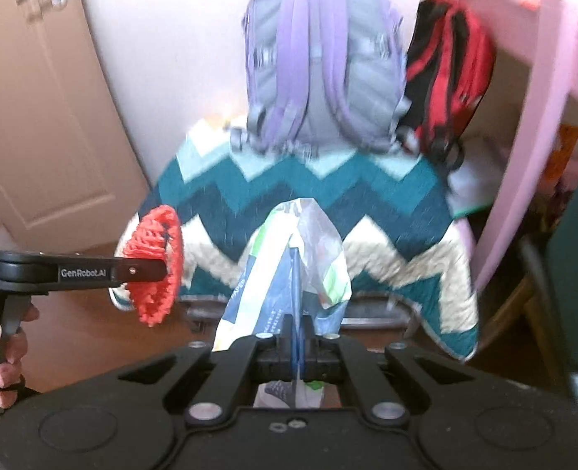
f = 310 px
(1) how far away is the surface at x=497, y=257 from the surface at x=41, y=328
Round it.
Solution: 1.40m
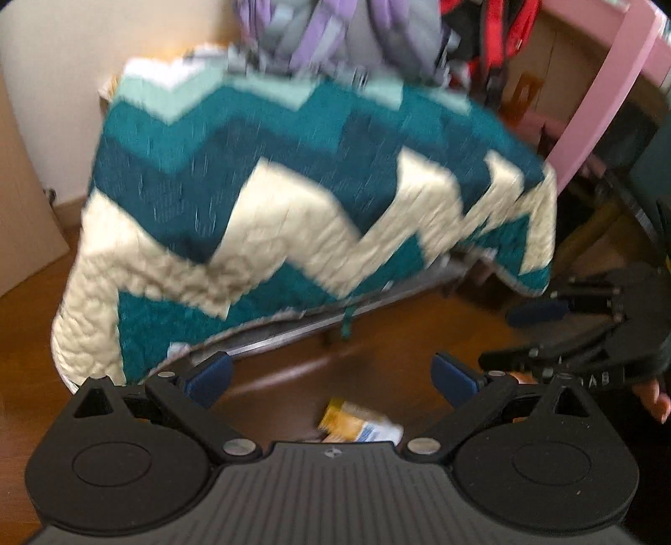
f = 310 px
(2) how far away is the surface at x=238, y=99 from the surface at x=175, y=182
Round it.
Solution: 0.17m
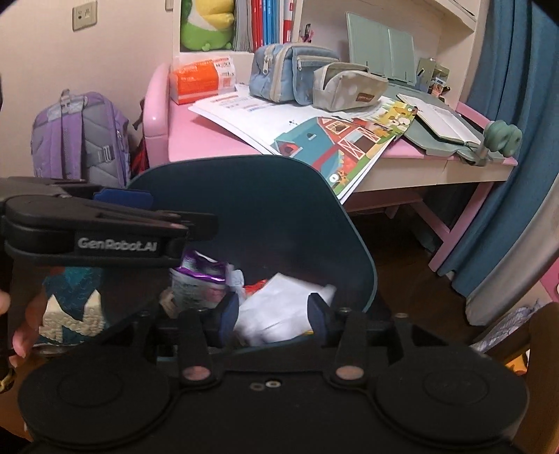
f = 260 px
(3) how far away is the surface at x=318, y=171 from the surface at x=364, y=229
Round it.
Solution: 1.10m
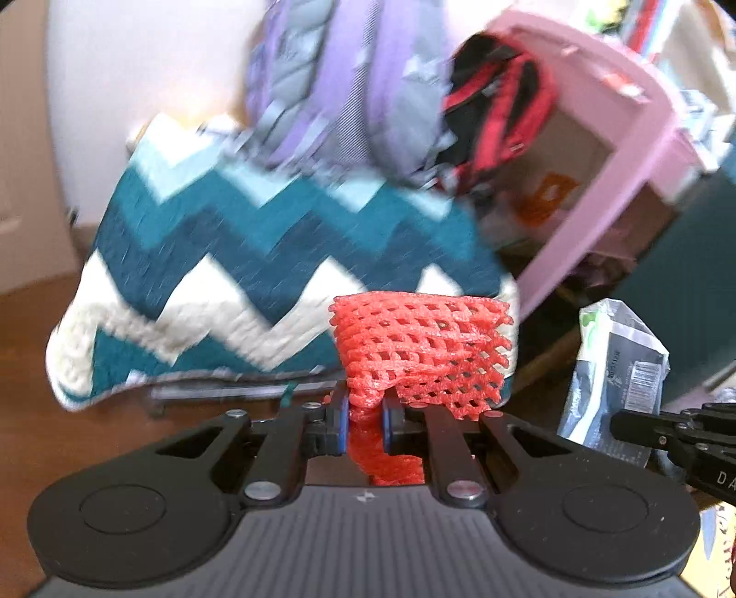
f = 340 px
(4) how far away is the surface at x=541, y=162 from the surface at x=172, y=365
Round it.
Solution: 0.99m
